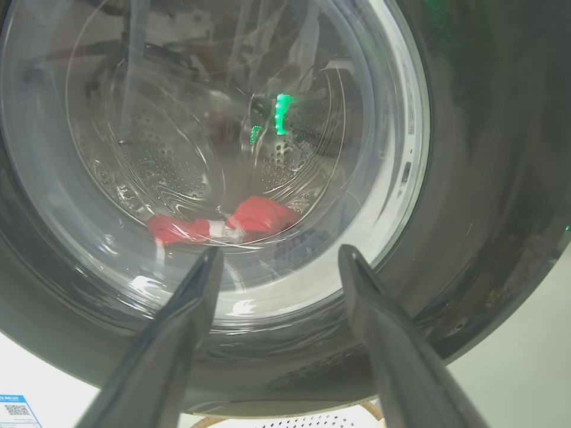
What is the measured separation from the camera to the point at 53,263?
0.876ft

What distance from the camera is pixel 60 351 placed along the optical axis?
10.82 inches

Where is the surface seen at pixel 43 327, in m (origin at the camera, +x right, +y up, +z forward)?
(-0.235, -0.110, 0.265)

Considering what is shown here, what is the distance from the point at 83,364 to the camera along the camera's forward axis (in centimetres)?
28.0

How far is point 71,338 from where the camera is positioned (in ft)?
0.908

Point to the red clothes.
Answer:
(256, 215)

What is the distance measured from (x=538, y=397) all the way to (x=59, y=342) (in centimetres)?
94.1

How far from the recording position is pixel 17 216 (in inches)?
9.71

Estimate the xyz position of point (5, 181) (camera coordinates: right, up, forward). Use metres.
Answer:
(-0.238, 0.029, 0.236)

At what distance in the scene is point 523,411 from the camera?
0.596 meters

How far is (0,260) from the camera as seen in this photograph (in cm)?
23.9

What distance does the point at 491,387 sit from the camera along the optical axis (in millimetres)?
646
